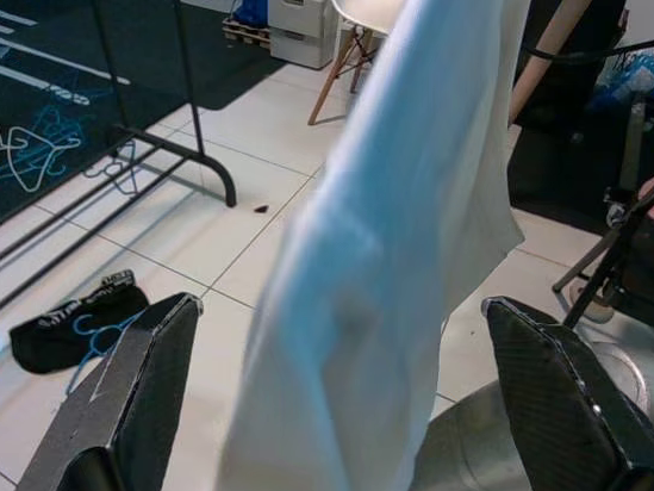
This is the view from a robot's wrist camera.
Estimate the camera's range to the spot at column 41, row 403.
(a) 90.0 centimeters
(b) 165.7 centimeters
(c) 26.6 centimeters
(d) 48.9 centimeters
a
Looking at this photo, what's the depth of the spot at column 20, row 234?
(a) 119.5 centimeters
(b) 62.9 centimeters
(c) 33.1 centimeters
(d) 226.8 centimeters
a
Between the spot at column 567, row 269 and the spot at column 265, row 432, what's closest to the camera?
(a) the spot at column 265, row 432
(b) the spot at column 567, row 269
a
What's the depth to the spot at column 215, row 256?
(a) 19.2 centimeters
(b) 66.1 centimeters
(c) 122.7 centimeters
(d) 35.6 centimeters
c
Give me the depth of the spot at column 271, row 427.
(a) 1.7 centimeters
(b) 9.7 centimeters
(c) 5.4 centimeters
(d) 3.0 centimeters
b
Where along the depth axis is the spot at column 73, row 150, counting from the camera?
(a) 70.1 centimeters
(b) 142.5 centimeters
b
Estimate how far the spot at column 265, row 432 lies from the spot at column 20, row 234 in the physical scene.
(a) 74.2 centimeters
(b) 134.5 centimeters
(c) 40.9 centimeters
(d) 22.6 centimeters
b
